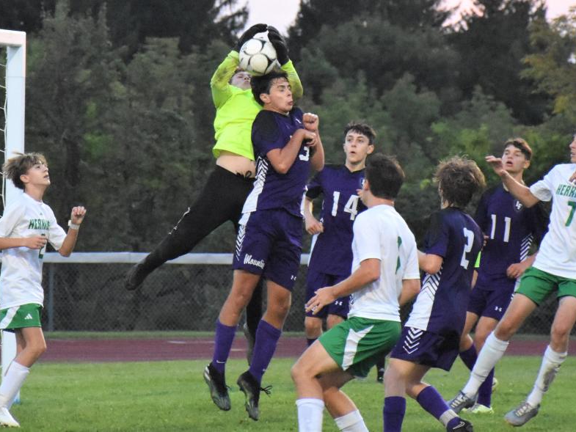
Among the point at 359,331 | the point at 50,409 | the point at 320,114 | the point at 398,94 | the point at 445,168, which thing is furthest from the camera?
the point at 398,94

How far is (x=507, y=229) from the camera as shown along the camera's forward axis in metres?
18.9

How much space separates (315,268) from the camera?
18.7 m

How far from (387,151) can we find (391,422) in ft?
156

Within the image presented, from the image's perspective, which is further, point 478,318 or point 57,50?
point 57,50

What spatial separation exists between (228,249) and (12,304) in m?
30.4

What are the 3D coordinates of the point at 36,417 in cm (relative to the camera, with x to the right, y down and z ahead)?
(-195, 157, 1613)

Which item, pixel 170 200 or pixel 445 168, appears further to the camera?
pixel 170 200

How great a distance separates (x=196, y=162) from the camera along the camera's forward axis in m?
52.3

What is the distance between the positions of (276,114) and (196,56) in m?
51.3

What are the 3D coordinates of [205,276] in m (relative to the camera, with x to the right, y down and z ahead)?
(-1.65, 1.21, 41.27)

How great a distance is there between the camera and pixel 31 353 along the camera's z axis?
50.6 feet

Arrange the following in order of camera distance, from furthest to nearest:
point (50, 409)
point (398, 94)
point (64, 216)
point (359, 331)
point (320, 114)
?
point (398, 94)
point (320, 114)
point (64, 216)
point (50, 409)
point (359, 331)

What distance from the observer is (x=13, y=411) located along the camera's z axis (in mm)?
16881

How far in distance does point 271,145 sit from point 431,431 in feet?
7.69

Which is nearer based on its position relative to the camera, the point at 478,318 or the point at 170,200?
the point at 478,318

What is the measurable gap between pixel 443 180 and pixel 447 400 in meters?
5.66

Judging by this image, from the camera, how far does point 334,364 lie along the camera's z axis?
467 inches

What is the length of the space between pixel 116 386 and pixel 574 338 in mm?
20975

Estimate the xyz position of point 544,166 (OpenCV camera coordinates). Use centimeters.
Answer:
(563, -108, 4568)

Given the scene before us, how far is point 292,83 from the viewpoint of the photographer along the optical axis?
15828 mm

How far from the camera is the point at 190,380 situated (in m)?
22.8

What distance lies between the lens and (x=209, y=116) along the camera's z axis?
6636 cm
